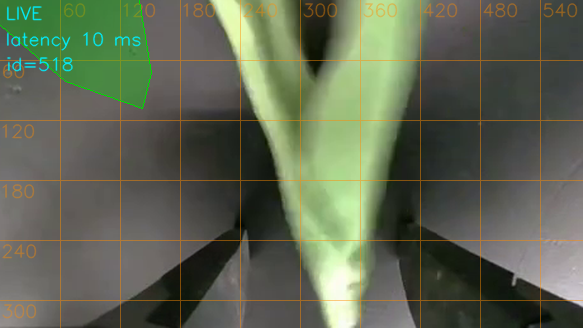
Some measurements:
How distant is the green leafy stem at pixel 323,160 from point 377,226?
Somewhere around 2.3cm.

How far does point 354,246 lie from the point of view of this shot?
Point 354,246 sits about 10.2cm away.

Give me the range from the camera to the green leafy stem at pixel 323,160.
Somewhere near 9.5cm.

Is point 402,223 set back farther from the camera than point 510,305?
Yes

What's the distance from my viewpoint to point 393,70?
8.9cm, roughly.

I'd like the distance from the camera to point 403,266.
Somewhere near 10.1cm.

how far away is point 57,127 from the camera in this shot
Looks like 9.8cm.

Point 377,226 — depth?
Estimated at 10.3cm.

